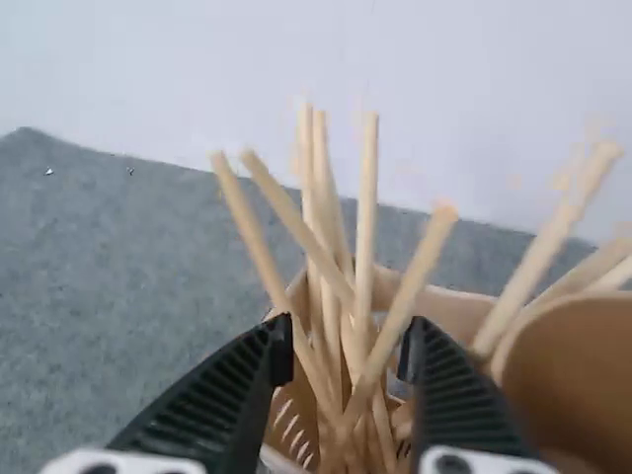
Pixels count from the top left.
**Question:** The spot at (168,129) vs the spot at (369,28): is the first one nearer the camera? (yes/no)
**Answer:** no

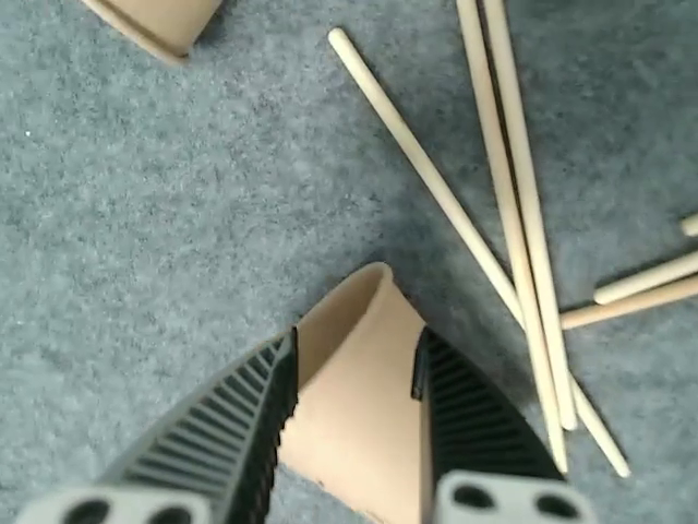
**Question:** The spot at (83,367) vs the spot at (693,425): is the first one nearer the camera? (yes/no)
**Answer:** no

